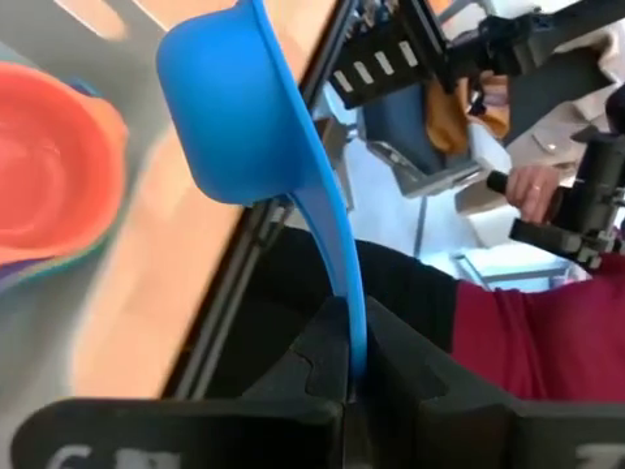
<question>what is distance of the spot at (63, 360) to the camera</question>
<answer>It's about 168mm away.</answer>
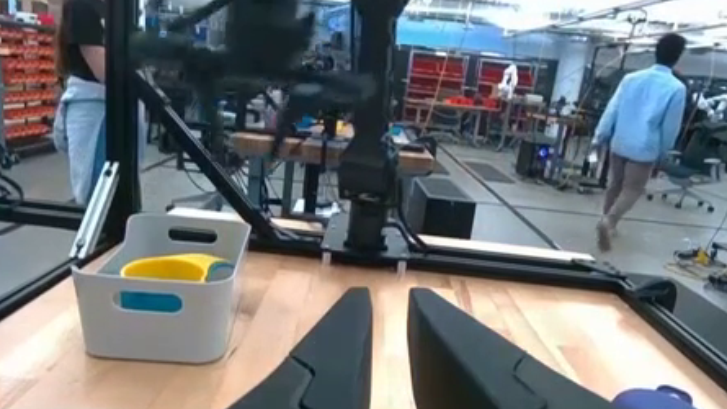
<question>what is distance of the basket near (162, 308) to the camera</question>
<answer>It's about 423mm away.</answer>
